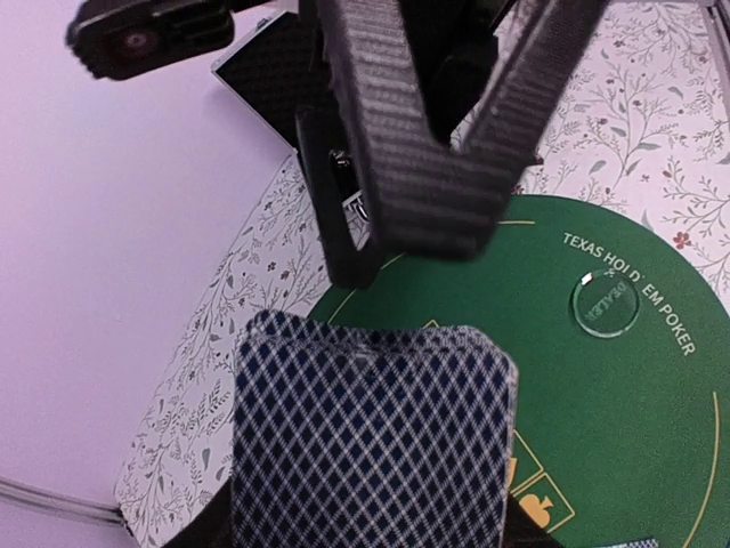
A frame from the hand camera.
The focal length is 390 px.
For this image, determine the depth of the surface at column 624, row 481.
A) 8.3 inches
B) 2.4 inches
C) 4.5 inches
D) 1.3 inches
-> A)
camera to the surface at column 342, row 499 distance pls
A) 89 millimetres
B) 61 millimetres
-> B)
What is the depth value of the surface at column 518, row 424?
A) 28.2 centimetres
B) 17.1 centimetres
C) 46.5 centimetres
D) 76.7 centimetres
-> A)
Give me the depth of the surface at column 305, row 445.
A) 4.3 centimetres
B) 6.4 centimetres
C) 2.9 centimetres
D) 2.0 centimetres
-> B)
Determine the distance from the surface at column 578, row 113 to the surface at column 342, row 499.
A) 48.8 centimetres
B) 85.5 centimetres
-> A)
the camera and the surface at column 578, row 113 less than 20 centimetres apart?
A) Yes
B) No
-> B)
